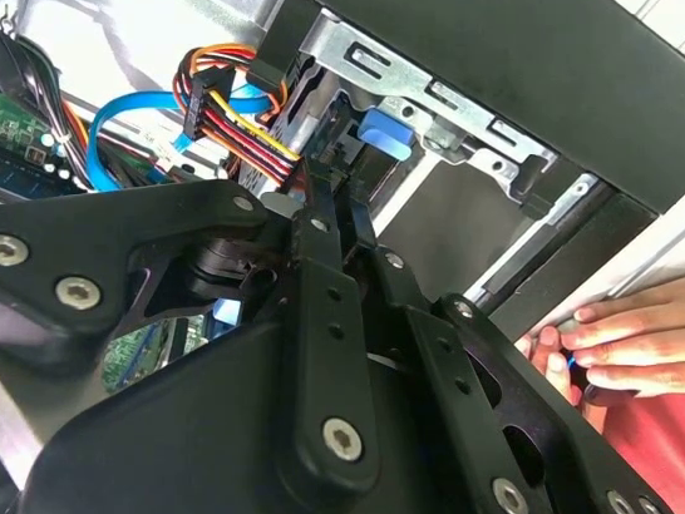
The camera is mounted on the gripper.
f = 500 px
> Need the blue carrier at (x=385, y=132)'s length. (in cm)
1.6 cm or so.
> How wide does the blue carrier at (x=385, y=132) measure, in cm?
Roughly 1.0 cm.
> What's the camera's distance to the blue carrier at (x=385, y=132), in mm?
149 mm from the camera.
